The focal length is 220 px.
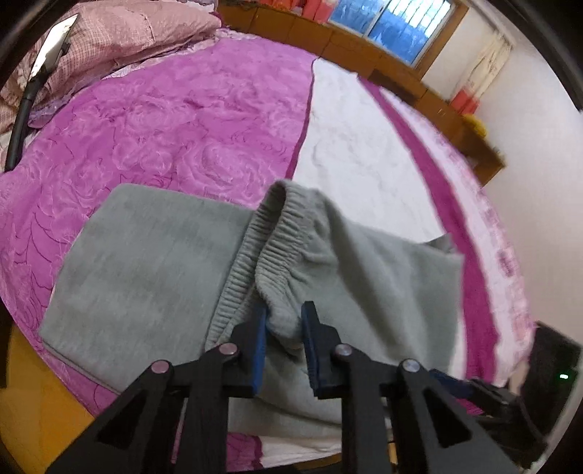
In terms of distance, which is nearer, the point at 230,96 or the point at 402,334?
the point at 402,334

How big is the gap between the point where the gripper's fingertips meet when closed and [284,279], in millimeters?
17

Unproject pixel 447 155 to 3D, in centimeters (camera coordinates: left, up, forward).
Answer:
(-74.3, 42.0, 72.7)

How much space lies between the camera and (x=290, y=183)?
0.491 feet

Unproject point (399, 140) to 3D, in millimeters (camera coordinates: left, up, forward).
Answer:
(-315, 289, 487)

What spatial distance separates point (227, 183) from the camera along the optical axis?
0.634 feet

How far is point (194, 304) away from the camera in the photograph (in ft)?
0.424

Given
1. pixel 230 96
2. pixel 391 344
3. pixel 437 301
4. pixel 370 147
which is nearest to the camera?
pixel 391 344

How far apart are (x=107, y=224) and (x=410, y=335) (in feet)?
0.808

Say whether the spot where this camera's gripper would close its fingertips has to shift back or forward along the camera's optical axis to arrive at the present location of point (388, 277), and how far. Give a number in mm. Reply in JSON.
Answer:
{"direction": "forward", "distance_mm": 27}

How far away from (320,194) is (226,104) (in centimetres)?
26.3

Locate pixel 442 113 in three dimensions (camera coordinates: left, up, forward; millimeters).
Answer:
(-1698, 1435, 1566)

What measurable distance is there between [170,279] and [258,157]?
0.548 ft

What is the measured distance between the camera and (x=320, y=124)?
0.356 m

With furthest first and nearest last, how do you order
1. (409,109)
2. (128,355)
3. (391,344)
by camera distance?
1. (409,109)
2. (391,344)
3. (128,355)

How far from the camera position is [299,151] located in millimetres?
275

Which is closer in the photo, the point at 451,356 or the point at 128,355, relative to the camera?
the point at 128,355

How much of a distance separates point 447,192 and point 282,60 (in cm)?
69.3

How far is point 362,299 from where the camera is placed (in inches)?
5.99

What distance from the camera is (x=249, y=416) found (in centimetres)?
11.0

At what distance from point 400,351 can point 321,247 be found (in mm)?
105

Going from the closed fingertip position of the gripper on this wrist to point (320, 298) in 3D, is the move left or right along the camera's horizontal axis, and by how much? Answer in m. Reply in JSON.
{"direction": "right", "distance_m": 0.026}

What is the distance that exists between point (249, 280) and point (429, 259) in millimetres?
171

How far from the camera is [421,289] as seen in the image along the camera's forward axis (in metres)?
0.172

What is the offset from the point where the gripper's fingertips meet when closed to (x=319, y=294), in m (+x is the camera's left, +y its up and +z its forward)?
(-0.025, 0.004, 0.016)

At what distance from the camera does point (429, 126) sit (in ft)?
3.425

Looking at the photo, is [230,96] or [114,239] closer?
[114,239]
